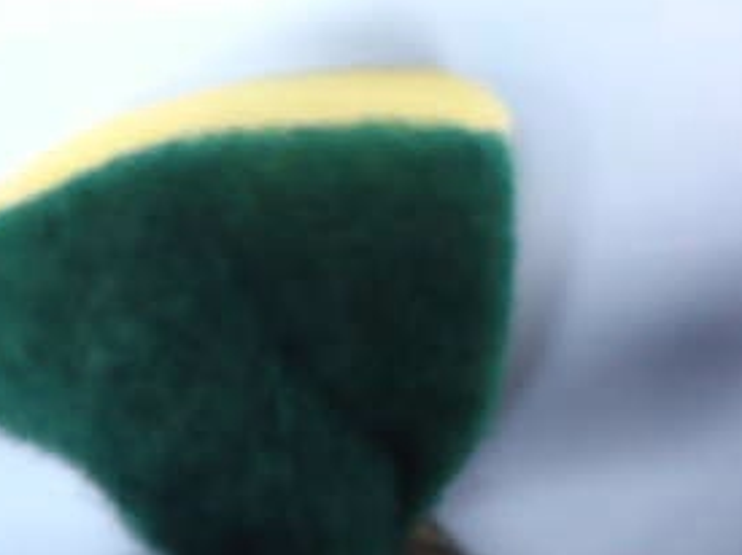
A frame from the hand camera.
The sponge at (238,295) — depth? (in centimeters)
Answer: 11.8 cm.
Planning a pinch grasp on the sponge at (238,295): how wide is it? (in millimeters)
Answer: 54 mm.
